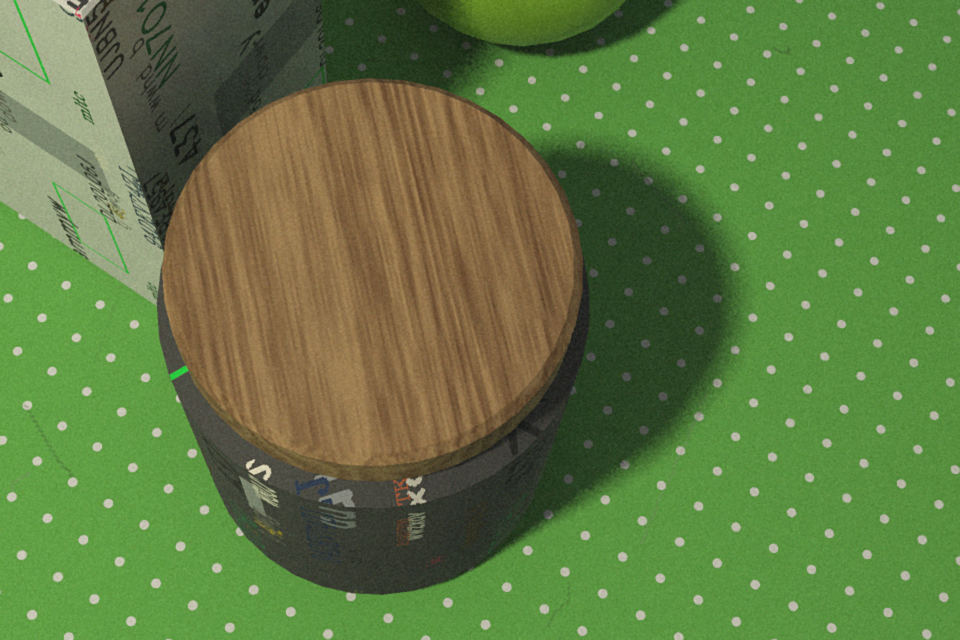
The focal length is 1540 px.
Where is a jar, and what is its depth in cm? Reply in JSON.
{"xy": [374, 329], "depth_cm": 29.1}
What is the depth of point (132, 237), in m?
0.368
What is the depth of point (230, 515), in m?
0.386
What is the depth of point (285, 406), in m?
0.284
